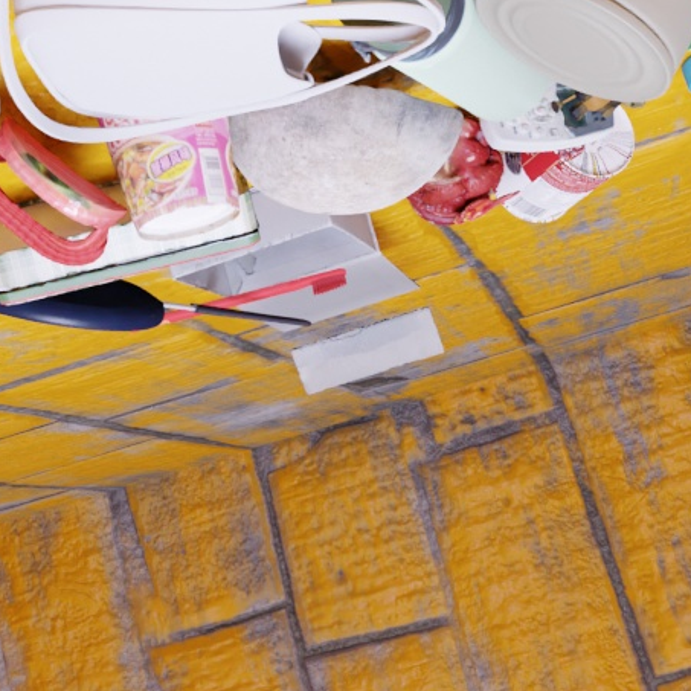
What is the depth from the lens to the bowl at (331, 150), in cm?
100.4
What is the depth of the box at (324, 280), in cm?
140.2
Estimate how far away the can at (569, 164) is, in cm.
125.1
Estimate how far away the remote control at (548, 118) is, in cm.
116.8
